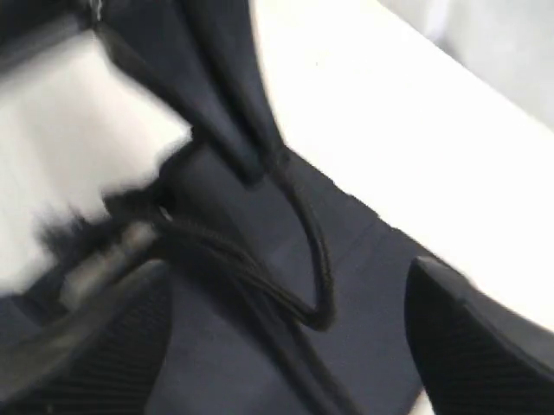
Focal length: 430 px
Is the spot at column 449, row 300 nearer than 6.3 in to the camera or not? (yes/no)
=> Yes
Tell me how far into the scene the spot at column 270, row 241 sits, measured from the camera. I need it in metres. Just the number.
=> 0.276
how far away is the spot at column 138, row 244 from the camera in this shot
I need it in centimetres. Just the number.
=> 27.6
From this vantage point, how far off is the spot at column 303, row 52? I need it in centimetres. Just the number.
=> 50.0
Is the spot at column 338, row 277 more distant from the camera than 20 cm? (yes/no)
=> Yes
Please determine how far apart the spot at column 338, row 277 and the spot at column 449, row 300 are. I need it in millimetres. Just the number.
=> 174
